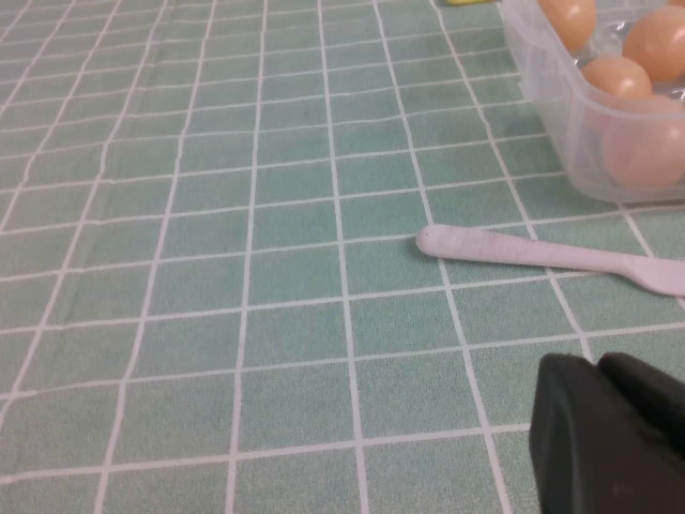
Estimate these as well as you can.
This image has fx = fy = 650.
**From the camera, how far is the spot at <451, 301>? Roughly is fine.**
Approx. 29 cm

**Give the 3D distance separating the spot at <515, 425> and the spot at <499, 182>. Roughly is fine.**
Approx. 15 cm

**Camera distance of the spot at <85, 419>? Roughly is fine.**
Approx. 27 cm

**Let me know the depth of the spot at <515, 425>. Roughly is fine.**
Approx. 24 cm

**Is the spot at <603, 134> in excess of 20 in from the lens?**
No

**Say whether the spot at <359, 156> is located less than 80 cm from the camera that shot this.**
Yes

